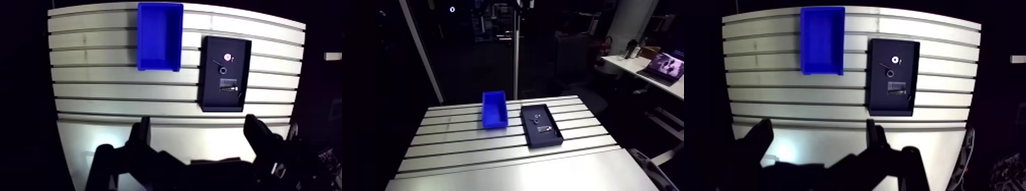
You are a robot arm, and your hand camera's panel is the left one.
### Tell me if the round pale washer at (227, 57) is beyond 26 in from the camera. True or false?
false

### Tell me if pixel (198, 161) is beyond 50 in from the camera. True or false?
false

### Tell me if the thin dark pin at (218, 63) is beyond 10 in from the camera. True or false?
true

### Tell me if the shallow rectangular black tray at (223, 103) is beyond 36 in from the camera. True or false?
false

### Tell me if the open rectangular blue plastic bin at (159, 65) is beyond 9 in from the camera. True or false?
true

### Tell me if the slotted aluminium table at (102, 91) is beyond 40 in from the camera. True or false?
false

